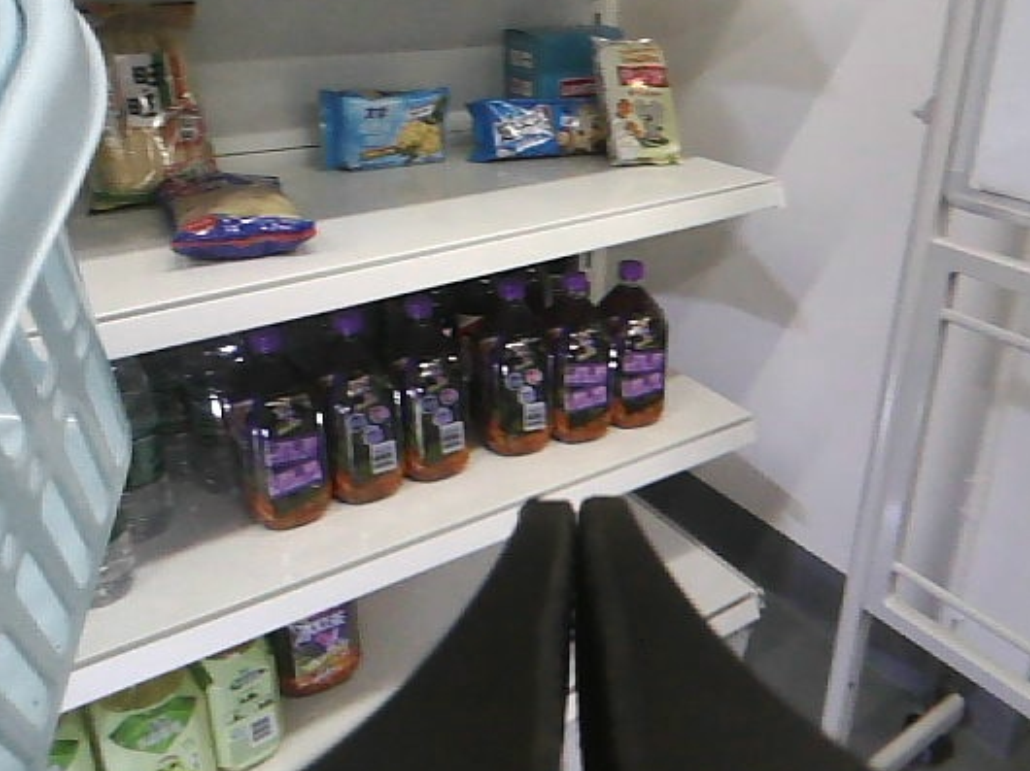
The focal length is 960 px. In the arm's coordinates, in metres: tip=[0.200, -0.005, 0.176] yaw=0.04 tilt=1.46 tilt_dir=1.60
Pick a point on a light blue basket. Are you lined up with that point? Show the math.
Light blue basket: at (41, 445)
Spot straight below the gripper: (585, 569)
Error right in the image ≈ -0.119 m
Error up in the image ≈ 0.090 m
Image right, in the arm's axes = (cos(yaw), sin(yaw)) = (cos(0.04), sin(0.04)) = (0.999, 0.040)
Image up, in the arm's axes = (-sin(yaw), cos(yaw)) = (-0.040, 0.999)
Move = error right · image right + error up · image up = -0.119 · (0.999, 0.040) + 0.090 · (-0.040, 0.999) = (-0.122, 0.085) m
Goal = tip + move = (0.200, -0.005) + (-0.122, 0.085) = (0.078, 0.080) m
Distance to move = √((-0.122)² + 0.085²) = 0.149 m
Lined up (within 0.02 m)? 0.149 ≥ 0.02, so no
